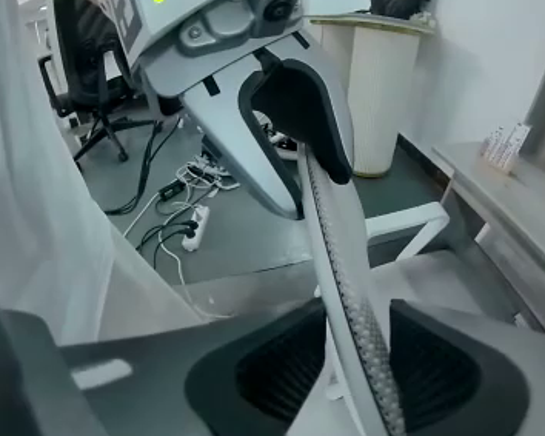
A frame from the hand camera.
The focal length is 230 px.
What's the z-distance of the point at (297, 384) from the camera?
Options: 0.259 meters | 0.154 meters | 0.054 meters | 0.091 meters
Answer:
0.091 meters
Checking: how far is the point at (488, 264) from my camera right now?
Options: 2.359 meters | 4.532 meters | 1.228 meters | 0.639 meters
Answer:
0.639 meters
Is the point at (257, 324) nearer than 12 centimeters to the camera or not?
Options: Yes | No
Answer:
Yes
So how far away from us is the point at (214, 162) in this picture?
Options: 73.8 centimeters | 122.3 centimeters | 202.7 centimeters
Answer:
122.3 centimeters
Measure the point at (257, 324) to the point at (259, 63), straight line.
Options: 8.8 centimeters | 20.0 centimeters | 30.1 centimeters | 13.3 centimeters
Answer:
13.3 centimeters
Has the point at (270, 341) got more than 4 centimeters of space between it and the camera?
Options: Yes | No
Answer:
Yes
